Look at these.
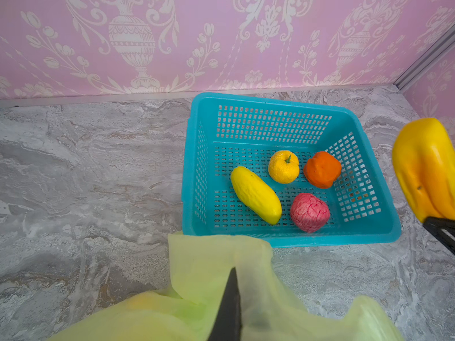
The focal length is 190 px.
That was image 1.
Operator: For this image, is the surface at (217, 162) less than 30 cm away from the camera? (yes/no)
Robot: no
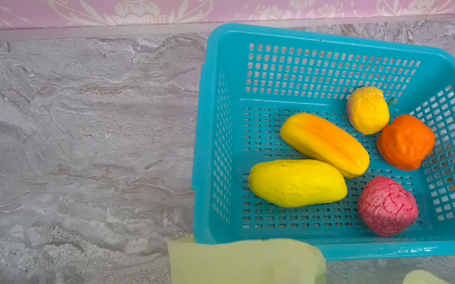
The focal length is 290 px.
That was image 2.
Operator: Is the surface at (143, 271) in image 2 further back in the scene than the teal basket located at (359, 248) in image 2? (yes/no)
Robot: yes
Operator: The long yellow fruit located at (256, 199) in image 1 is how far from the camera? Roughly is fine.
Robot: around 35 cm
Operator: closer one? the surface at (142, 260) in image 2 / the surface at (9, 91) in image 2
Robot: the surface at (142, 260) in image 2
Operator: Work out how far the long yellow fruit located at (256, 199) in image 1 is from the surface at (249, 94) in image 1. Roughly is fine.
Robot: around 31 cm
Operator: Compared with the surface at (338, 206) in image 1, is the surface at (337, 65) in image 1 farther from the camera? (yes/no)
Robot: yes
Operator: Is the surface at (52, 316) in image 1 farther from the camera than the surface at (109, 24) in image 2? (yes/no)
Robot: no
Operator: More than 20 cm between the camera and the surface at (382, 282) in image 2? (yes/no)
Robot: yes
